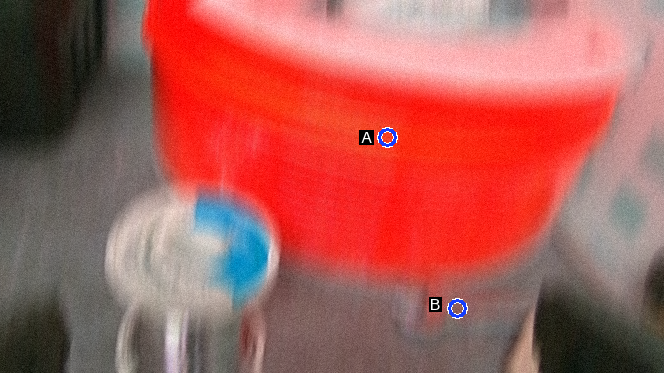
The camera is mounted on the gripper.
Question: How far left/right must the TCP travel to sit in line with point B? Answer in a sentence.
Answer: In the left-right direction, point B is displaced from the claw by 3 inches to the right.

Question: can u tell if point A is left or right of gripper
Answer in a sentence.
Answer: To grasp point A, the jaws have to slide right.

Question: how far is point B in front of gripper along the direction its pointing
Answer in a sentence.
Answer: Ignoring sideways offset, point B is ahead of the fingertips along the gripper's axis by 5 inches.

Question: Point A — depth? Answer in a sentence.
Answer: The estimated depth of point A from the camera is 8 inches.

